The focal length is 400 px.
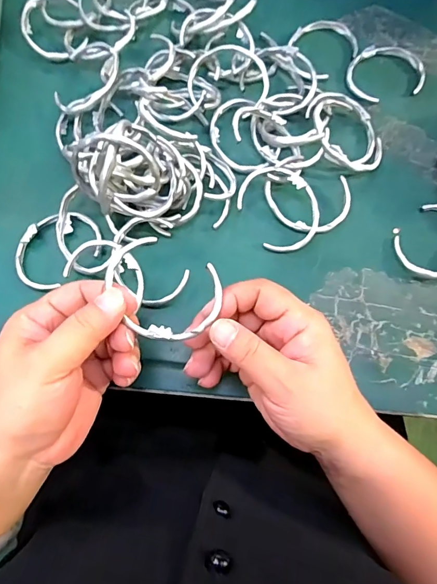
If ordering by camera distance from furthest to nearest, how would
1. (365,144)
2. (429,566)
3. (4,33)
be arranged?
(4,33) → (365,144) → (429,566)

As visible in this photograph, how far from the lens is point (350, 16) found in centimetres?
37.8

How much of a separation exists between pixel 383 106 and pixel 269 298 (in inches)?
9.07

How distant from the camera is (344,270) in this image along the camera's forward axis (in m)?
0.307

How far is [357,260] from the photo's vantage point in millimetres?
310

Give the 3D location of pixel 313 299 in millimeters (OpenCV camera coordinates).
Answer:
(71, 6, 301)

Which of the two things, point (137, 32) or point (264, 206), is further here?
point (137, 32)

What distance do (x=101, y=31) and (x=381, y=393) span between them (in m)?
0.385

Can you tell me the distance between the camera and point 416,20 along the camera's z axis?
14.79 inches

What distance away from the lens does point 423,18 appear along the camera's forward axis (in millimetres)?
377

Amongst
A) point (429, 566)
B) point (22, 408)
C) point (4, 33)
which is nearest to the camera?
point (22, 408)

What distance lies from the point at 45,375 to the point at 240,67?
11.41 inches

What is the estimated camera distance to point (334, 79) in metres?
0.360

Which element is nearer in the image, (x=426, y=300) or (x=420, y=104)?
(x=426, y=300)

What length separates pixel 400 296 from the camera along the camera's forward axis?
0.990 ft

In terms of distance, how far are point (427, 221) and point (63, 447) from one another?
12.04 inches

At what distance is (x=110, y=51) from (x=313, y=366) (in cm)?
30.1

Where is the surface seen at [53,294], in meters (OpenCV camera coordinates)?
(-0.096, 0.002, 0.234)

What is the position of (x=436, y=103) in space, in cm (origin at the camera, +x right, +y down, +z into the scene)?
(18.9, -16.3, 35.2)

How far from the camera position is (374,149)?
336 millimetres

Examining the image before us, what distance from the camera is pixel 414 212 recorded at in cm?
32.2

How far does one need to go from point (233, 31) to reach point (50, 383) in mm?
331

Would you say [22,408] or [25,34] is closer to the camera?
[22,408]
